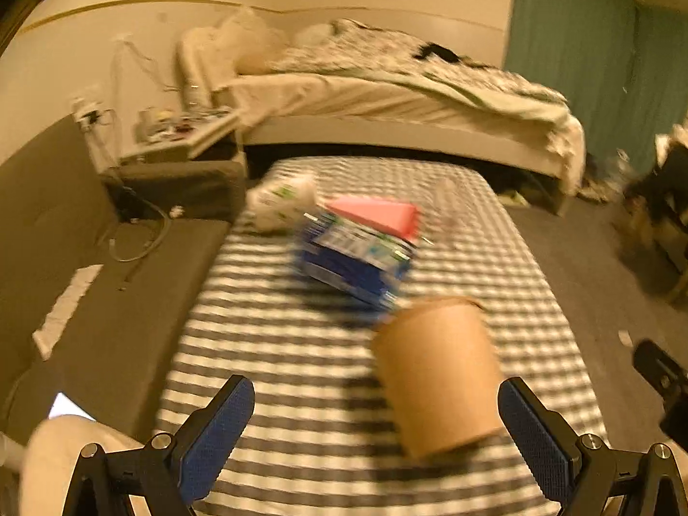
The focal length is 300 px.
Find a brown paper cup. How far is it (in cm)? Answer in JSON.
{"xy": [438, 372], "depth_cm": 15.9}
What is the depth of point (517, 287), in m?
0.314
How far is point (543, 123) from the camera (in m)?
1.116
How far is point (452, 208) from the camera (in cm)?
41.6
